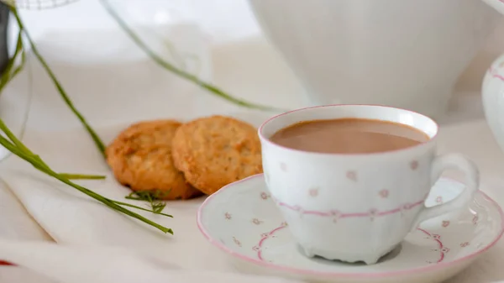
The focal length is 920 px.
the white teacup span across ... 9cm.
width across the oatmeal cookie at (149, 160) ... 5cm.
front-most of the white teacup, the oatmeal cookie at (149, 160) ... The white teacup.
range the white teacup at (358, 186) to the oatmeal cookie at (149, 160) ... 17cm.
